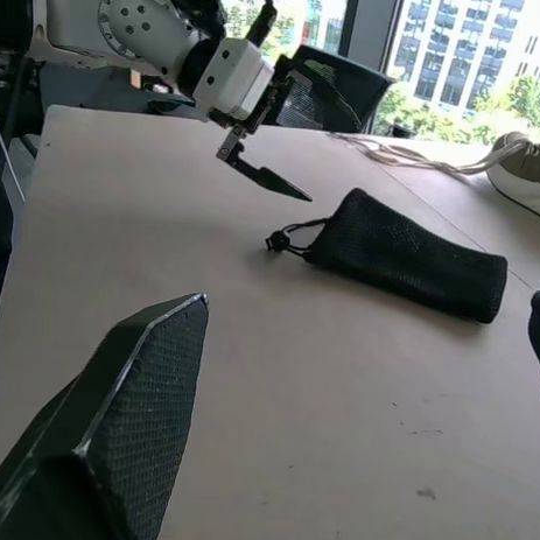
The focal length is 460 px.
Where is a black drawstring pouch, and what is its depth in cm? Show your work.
Pixel: (369, 244)
Edges: (318, 220), (503, 286)
Span in pixels = √((503 - 318)² + (286 - 220)²) = 196 px
Real span ≈ 16.7 cm
Distance from the camera = focal length · real span / span in pixels = 460 · 16.7 / 196 = 39.2 cm
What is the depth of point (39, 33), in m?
0.304
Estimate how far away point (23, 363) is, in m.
0.226
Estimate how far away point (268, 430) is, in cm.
21.5
